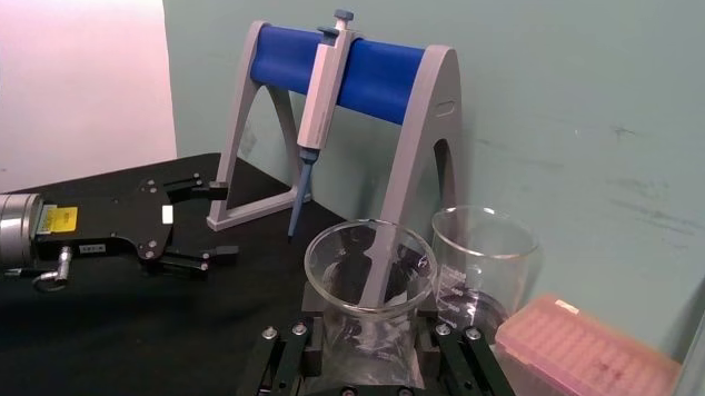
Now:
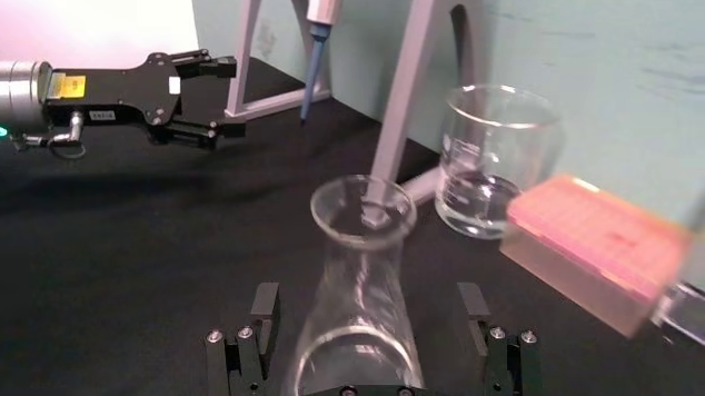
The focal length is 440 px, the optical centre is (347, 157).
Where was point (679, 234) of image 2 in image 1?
[661, 361]
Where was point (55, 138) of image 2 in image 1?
[41, 276]
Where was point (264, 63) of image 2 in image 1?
[244, 163]
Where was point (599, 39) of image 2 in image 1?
[569, 171]
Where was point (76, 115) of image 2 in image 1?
[65, 250]
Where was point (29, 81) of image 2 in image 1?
[21, 218]
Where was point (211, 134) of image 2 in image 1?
[204, 266]
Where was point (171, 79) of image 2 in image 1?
[164, 208]
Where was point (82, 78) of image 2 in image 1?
[74, 210]
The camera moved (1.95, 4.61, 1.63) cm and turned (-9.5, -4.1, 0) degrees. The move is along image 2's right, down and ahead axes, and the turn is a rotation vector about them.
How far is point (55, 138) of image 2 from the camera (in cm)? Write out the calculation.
In image 1: (41, 276)
Lens distortion: small
Without the rotation = (41, 276) rotated by (9.5, 4.1, 0) degrees = (94, 197)
Disparity in y = 197 − 138 = 59 px
Pixels from centre = 197 − 157 = 40 px
Depth = (focal length × move down − pixels from centre × move ahead) / disparity = (440 × 4.61 − 40 × 1.63) / 59 = (2028.4 − 65.2) / 59 = 1963.2 / 59 = 33.3 cm
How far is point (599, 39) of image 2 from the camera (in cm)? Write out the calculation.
In image 1: (569, 171)
Lens distortion: small
Without the rotation = (569, 171) rotated by (9.5, 4.1, 0) degrees = (612, 97)
Disparity in y = 97 − 39 = 58 px
Pixels from centre = 97 − 157 = -60 px
Depth = (focal length × move down − pixels from centre × move ahead) / disparity = (440 × 4.61 − (-60) × 1.63) / 58 = (2028.4 − (-97.8)) / 58 = 2126.2 / 58 = 36.7 cm
